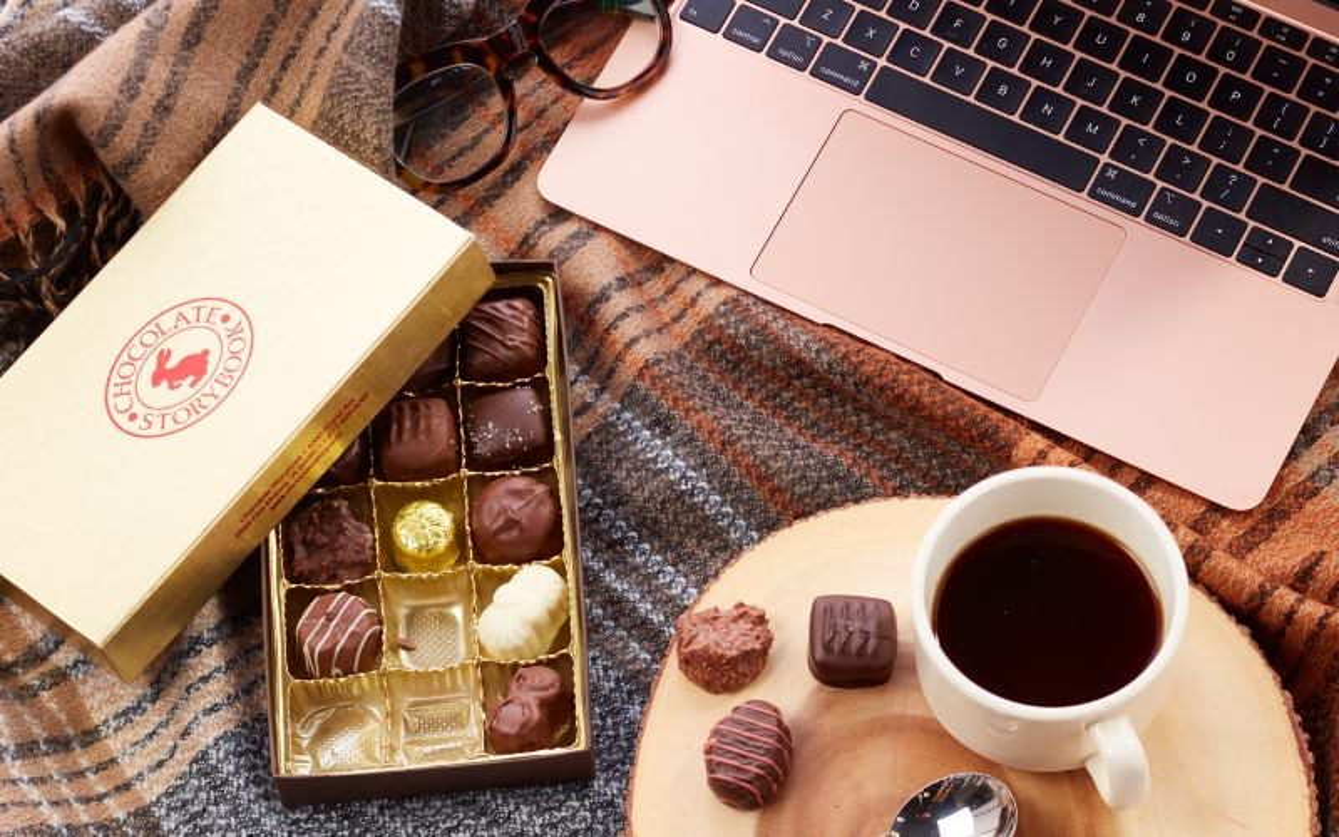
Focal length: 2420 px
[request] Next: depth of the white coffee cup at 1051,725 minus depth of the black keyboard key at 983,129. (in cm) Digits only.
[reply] -17.7
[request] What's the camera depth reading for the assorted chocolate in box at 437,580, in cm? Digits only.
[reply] 90.8
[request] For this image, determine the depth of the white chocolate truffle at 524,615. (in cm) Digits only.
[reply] 87.9
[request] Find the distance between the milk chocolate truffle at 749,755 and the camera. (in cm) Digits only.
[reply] 81.7
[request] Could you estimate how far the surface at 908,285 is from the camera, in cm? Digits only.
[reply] 91.6
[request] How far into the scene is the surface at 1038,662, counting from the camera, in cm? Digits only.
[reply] 78.4
